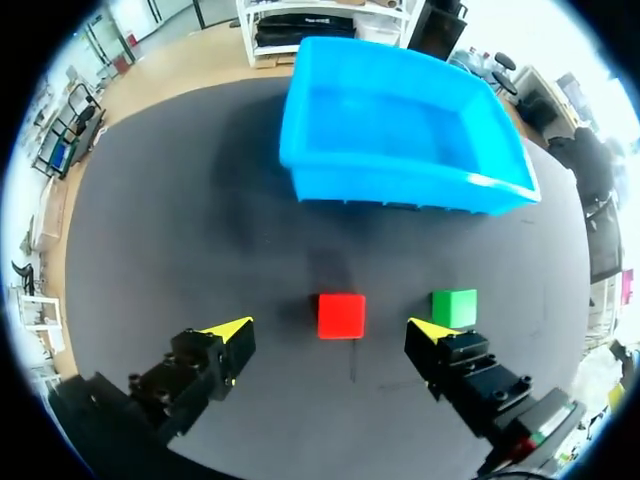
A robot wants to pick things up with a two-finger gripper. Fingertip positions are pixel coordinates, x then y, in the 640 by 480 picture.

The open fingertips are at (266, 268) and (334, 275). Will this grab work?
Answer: No

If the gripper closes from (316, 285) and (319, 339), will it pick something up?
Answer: Yes

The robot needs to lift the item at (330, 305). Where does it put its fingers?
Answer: [[302, 311], [371, 312]]

